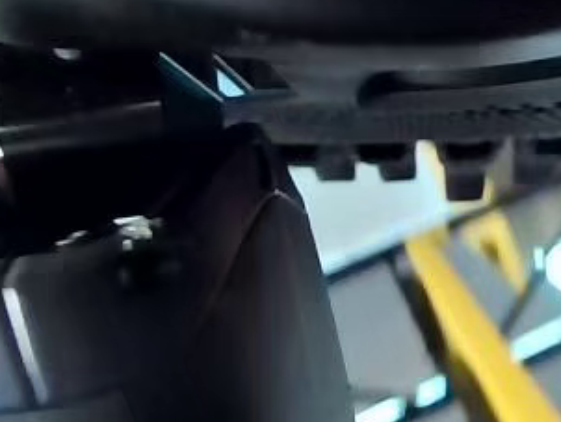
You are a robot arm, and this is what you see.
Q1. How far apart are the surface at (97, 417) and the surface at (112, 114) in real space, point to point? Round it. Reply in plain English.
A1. A string stretched from the surface at (97, 417) to the surface at (112, 114) would measure 3cm.

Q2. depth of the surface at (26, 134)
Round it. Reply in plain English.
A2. From the viewpoint of this photo, the surface at (26, 134) is 7cm away.

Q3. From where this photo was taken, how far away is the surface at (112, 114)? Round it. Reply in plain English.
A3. The camera is separated from the surface at (112, 114) by 7cm.

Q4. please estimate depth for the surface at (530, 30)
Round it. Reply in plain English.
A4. The surface at (530, 30) appears at a camera distance of 6cm.

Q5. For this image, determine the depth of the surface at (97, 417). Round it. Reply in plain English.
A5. The distance from the camera to the surface at (97, 417) comes out to 6cm.

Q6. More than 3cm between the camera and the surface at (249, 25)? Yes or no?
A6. yes

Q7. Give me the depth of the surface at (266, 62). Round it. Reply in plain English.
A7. As far as I can tell, the surface at (266, 62) is 7cm from the camera.

